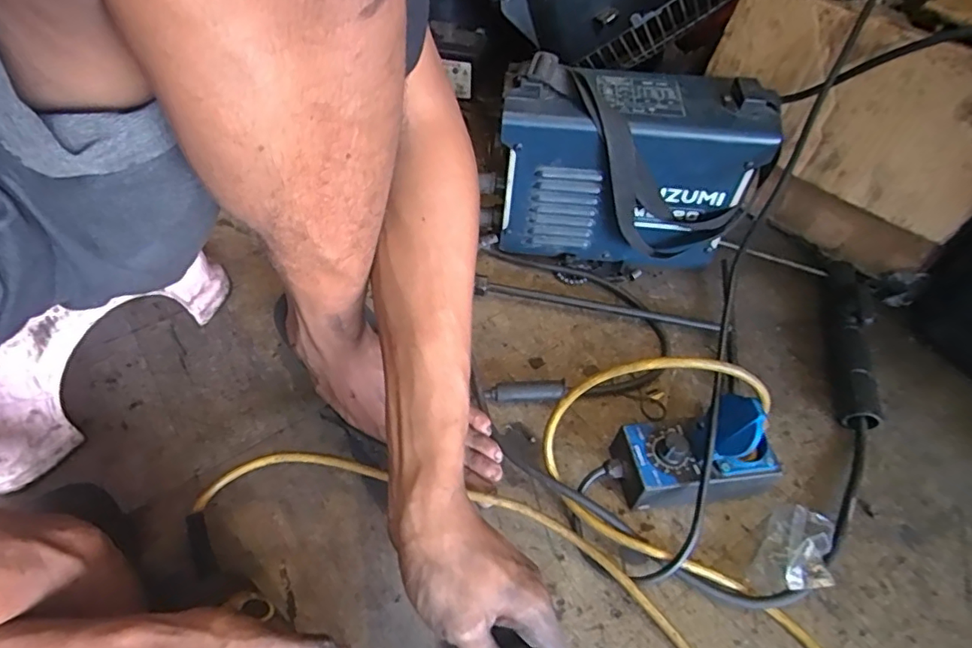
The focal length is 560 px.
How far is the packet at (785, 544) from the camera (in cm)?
43.4
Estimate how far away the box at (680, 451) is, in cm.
45.4
